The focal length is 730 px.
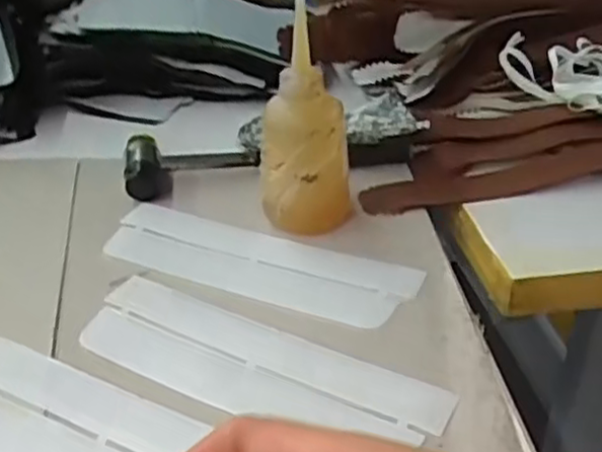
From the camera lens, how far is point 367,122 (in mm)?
587

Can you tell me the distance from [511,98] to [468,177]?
0.15 metres

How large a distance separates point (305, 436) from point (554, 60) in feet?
1.90

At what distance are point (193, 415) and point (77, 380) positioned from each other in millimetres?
72

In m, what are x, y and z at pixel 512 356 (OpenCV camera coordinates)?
(0.338, 0.208, 1.148)

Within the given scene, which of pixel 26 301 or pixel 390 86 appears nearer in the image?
pixel 26 301

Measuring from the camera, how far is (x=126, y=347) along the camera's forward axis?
0.44 meters

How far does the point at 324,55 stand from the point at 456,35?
0.15 m

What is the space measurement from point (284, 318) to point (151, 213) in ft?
0.52

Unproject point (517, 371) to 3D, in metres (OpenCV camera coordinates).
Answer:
(0.350, 0.235, 1.158)

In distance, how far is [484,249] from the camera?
21.00 inches

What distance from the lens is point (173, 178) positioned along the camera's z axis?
1.970ft

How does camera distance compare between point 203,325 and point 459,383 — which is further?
point 203,325

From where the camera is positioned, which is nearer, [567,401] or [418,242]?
[418,242]

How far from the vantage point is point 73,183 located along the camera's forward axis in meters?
0.59

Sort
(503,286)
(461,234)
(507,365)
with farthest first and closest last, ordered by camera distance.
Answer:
(507,365) → (461,234) → (503,286)

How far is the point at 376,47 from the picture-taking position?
73.7 cm

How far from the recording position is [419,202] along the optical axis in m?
0.57

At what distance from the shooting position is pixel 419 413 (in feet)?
1.26

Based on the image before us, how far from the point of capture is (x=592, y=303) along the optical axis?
1.681 feet

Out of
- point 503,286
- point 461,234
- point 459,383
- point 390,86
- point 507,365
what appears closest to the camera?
point 459,383

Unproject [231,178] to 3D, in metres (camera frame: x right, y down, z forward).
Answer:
(-0.058, -0.039, 0.607)

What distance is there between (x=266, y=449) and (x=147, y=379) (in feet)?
0.62
